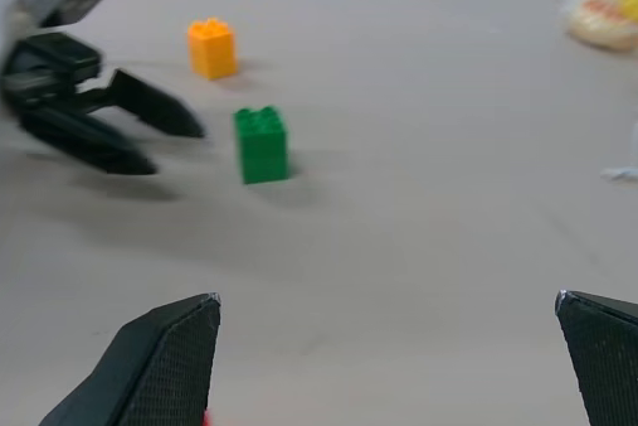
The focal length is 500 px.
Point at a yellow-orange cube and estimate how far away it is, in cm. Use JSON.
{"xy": [213, 52], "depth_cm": 43.4}
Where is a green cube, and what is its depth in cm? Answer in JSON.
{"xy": [261, 129], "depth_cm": 31.4}
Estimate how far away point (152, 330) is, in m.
0.074
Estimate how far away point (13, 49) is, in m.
0.284
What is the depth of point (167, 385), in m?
0.073
